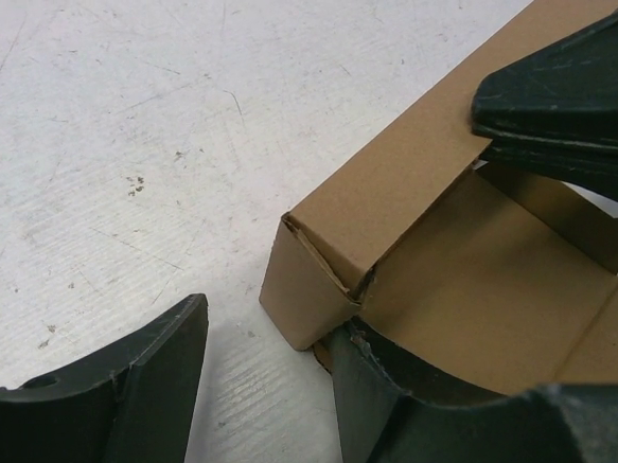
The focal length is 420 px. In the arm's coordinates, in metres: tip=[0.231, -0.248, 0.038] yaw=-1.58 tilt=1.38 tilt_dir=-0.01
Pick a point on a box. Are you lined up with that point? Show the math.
Box: at (483, 267)
Spot straight below the gripper: (265, 306)
Gap right in the image ≈ 0.097 m
Gap up in the image ≈ 0.030 m
Image right, in the arm's axes = (cos(yaw), sin(yaw)) = (cos(-1.58), sin(-1.58)) = (-0.009, -1.000)
Image up, in the arm's axes = (-sin(yaw), cos(yaw)) = (1.000, -0.009)
Move = gap right × image right + gap up × image up = 0.097 × (-0.009, -1.000) + 0.030 × (1.000, -0.009) = (0.029, -0.097) m
Target = tip + move = (0.231, -0.248) + (0.029, -0.097) = (0.260, -0.345) m
Distance to move = √(0.029² + (-0.097)²) = 0.101 m
Lined up (within 0.02 m)? 0.101 ≥ 0.02, so no
